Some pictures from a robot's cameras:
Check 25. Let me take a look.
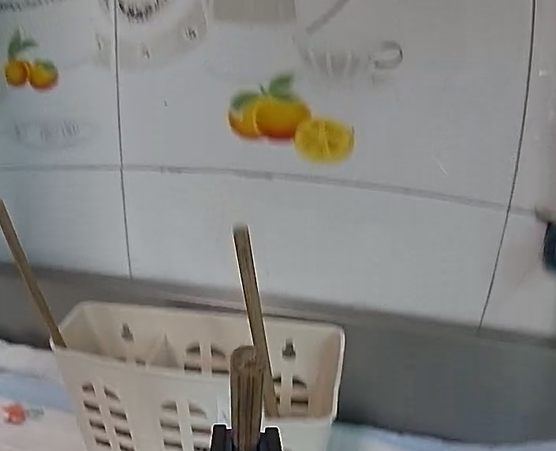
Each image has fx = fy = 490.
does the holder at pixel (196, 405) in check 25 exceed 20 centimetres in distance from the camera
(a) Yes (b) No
a
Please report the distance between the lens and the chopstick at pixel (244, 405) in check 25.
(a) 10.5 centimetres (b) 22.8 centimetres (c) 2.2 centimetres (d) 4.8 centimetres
a
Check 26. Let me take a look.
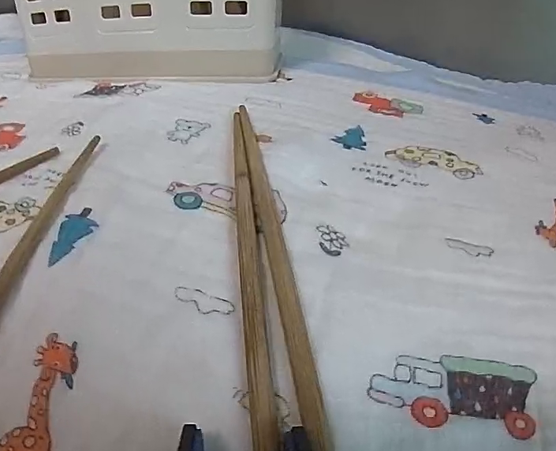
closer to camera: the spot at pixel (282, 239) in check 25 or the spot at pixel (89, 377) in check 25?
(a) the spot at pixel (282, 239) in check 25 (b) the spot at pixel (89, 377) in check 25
b
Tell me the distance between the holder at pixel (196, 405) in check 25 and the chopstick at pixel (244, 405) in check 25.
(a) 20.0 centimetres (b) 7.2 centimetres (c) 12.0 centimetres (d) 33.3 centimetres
a
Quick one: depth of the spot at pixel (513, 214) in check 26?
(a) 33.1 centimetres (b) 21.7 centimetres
b
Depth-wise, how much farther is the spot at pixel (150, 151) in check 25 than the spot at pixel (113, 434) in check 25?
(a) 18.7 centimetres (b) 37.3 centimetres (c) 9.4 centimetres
c
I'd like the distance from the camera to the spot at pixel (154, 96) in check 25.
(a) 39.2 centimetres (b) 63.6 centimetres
a
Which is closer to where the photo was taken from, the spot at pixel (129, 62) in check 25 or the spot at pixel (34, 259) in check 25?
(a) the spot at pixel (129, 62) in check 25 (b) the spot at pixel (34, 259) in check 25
a
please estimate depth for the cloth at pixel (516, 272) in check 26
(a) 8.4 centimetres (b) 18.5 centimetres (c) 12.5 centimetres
b
